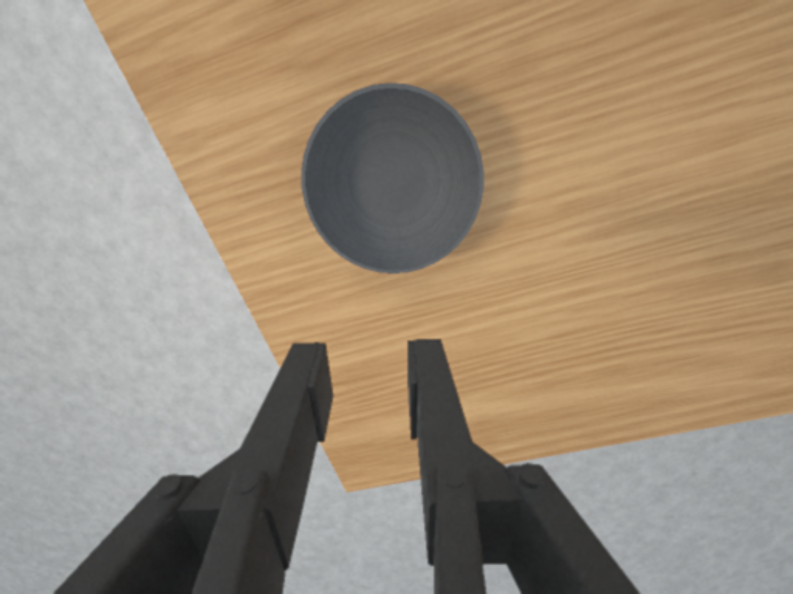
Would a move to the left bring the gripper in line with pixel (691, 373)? no
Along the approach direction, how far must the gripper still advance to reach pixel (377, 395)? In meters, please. 0.200
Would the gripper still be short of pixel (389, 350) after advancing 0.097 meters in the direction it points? yes
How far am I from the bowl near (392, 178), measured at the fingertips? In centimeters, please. 21.0
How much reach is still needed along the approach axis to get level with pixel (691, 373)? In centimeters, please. 18.5
